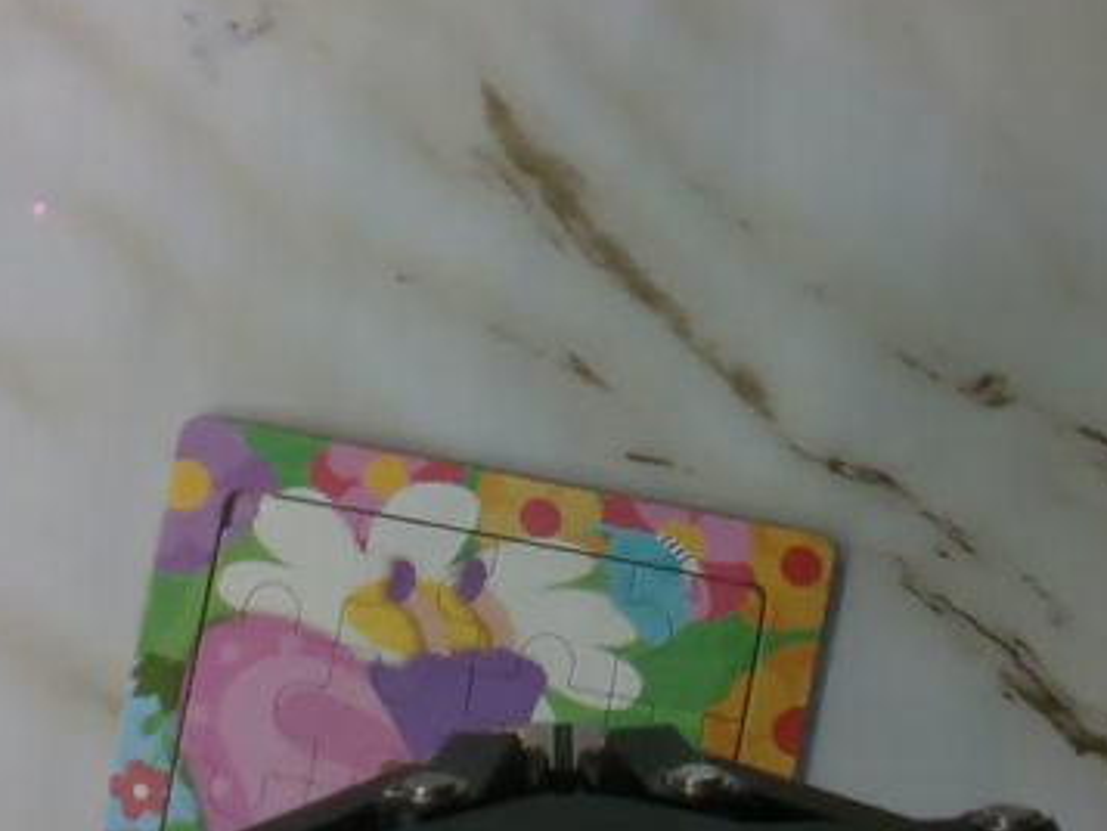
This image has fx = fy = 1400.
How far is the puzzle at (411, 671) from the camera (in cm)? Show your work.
Physical span ≈ 14.8 cm
Edges: (145, 621), (800, 744)
Span in the image = sqrt((800 - 145)^2 + (744 - 621)^2) = 666 px
Distance from the camera = focal length * physical span / span in the image = 1400 * 14.8 / 666 = 31.1 cm
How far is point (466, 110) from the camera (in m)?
0.314
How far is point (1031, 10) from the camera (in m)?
0.312
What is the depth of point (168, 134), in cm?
31.5
